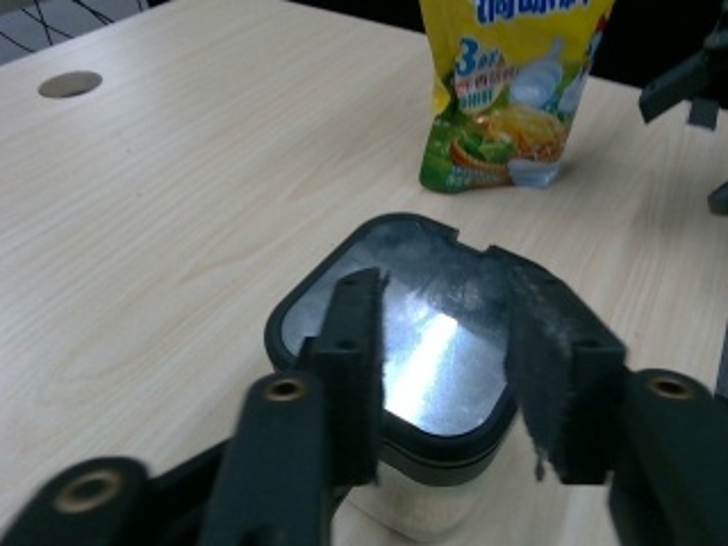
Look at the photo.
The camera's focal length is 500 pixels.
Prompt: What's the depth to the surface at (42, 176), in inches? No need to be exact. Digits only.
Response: 14

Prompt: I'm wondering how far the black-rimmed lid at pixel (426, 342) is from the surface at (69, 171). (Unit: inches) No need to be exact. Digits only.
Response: 12

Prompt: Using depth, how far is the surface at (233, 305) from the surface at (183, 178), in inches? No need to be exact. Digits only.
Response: 5

